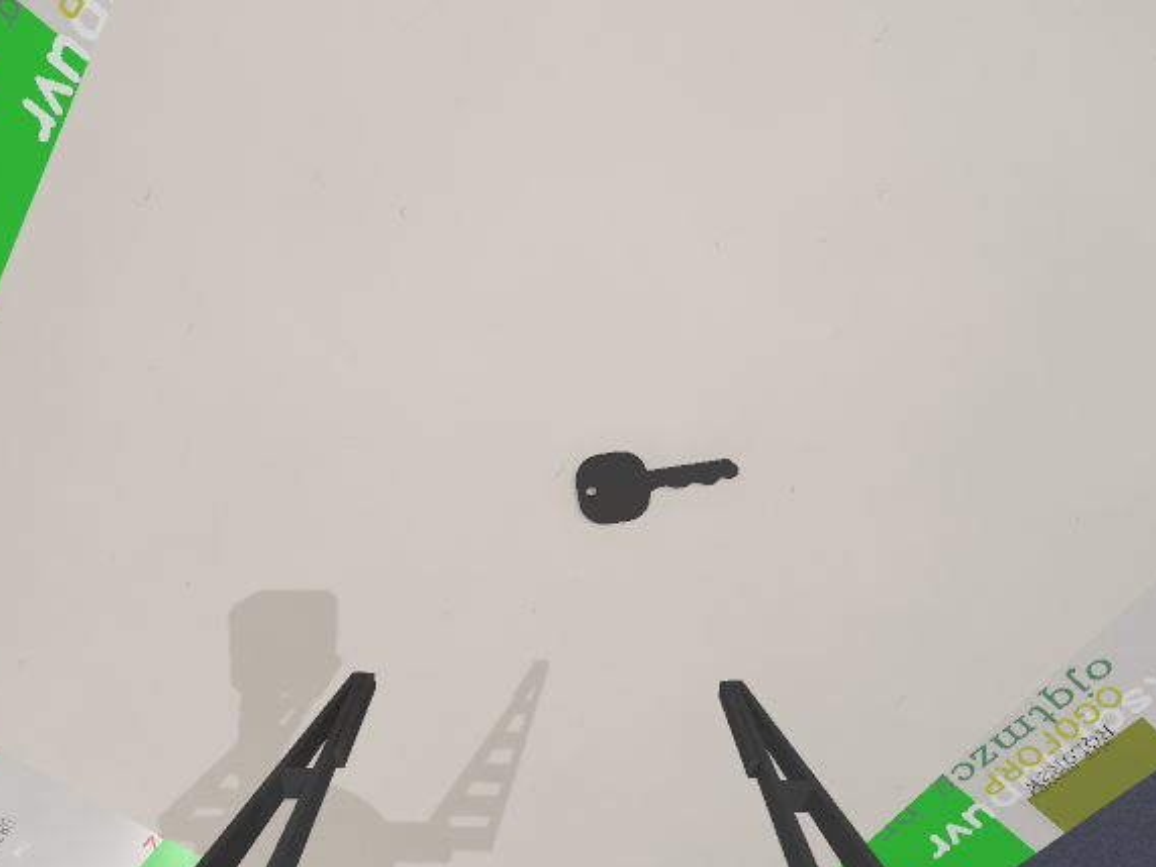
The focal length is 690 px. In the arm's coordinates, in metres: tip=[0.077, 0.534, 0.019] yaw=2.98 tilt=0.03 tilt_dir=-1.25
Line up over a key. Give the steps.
Key: at (635, 484)
Spot straight below the gripper: (554, 502)
Offset right in the image ≈ 0.030 m
Offset up in the image ≈ 0.009 m
Image right, in the arm's axes = (cos(yaw), sin(yaw)) = (cos(2.98), sin(2.98)) = (-0.987, 0.161)
Image up, in the arm's axes = (-sin(yaw), cos(yaw)) = (-0.161, -0.987)
Move = offset right × image right + offset up × image up = 0.030 × (-0.987, 0.161) + 0.009 × (-0.161, -0.987) = (-0.031, -0.004) m
Target = tip + move = (0.077, 0.534) + (-0.031, -0.004) = (0.046, 0.530) m
Length of the move = √((-0.031)² + (-0.004)²) = 0.031 m
Lined up before moving (within 0.02 m)? 0.031 ≥ 0.02, so no
